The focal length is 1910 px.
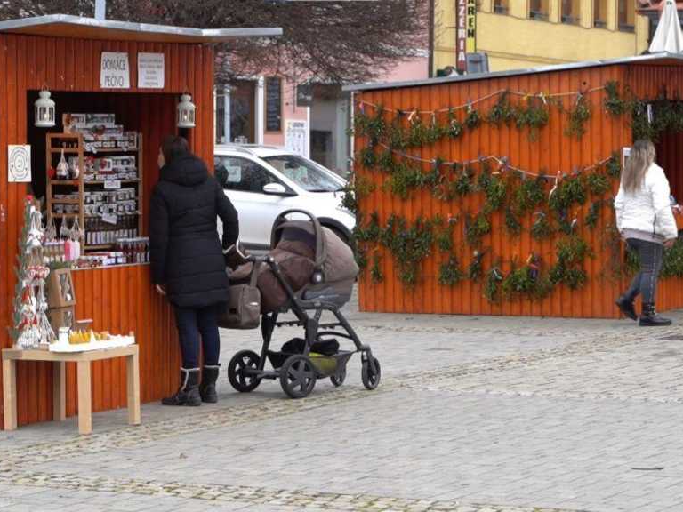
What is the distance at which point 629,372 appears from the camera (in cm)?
1401

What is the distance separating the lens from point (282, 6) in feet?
98.0

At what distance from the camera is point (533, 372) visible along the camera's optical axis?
14.1 meters

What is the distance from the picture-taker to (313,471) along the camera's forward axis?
31.7ft

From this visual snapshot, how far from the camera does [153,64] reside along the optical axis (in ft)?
40.9

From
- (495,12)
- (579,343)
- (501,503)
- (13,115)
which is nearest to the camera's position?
(501,503)

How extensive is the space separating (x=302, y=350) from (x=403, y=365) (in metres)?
1.85

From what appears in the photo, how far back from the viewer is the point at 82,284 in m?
11.8

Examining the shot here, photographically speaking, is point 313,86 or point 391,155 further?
point 313,86

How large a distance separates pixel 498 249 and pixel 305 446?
329 inches

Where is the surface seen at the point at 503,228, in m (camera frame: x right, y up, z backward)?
(1.57, 0.26, -18.52)

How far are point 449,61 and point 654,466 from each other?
3845 cm

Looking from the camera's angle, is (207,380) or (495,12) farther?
(495,12)

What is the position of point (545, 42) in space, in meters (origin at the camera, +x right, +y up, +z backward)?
(5.58, 5.85, -52.31)

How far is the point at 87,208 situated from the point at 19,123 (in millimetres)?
1326

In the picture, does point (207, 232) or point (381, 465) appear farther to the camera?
point (207, 232)

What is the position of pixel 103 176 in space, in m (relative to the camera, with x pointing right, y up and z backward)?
(-1.57, 0.53, -12.61)

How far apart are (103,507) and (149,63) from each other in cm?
447

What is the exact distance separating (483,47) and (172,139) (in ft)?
121

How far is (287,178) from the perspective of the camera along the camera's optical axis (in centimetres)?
2521

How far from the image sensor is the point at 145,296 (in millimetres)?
12362

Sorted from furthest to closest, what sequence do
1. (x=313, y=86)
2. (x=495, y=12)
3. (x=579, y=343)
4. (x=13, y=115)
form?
1. (x=495, y=12)
2. (x=313, y=86)
3. (x=579, y=343)
4. (x=13, y=115)

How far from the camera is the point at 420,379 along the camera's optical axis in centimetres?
1375
